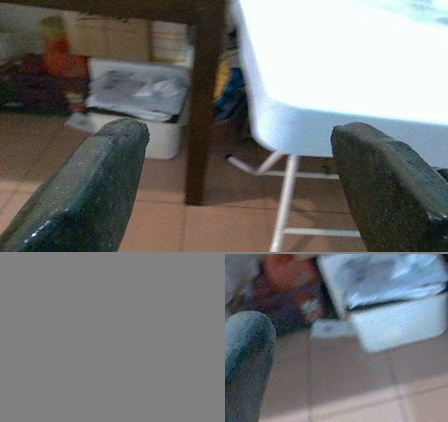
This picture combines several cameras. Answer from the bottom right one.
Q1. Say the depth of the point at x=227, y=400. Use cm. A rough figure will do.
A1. about 7 centimetres

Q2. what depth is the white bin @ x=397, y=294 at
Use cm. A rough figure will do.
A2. about 90 centimetres

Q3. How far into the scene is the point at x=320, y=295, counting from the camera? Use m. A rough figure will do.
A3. about 1.20 metres

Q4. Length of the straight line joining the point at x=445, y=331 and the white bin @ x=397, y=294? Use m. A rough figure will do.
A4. about 0.28 metres

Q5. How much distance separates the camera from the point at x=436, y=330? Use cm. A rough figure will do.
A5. about 104 centimetres

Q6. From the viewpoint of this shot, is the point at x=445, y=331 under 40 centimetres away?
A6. no

